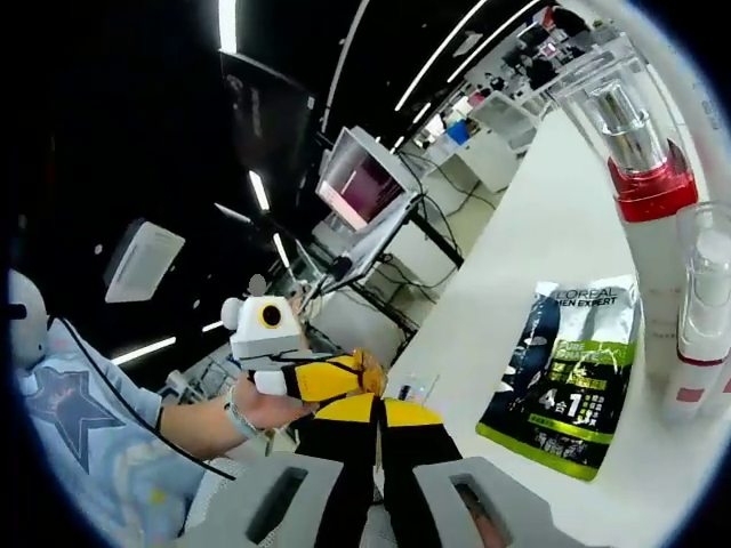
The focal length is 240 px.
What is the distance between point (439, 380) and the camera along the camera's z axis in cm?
25.5

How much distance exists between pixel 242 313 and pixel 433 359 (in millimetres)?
233

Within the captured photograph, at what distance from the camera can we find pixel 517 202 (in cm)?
38.9

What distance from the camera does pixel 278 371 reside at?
0.17 meters

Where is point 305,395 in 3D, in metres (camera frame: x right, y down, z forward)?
(-0.055, 0.080, 0.156)

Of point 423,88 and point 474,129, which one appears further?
point 423,88

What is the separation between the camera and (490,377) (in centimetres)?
19.9

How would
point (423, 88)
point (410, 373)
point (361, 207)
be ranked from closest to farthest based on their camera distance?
point (410, 373) → point (361, 207) → point (423, 88)

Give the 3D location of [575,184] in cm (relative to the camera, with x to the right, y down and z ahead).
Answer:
(29.7, -15.5, 25.6)

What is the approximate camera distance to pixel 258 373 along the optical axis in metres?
0.17

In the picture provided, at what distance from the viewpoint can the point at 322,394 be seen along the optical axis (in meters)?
0.15

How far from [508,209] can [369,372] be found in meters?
0.41

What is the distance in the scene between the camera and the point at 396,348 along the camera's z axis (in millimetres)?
1752

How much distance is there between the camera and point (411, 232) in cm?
189.6

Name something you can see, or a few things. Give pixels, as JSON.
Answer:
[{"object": "red band", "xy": [651, 188]}]

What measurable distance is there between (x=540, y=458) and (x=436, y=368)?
180 mm

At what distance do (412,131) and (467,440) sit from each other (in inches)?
211.96

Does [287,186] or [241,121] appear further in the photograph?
[287,186]
